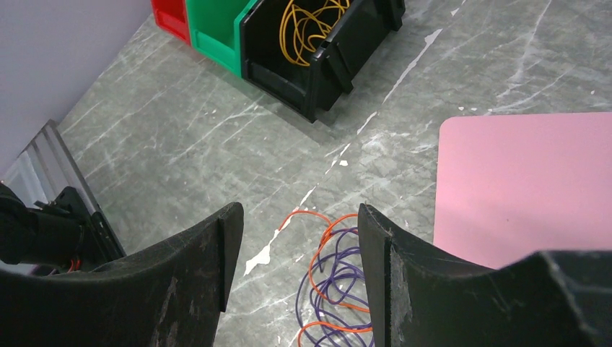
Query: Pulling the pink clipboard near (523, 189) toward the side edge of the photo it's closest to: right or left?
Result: Right
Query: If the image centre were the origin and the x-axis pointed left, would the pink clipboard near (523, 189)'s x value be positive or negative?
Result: Negative
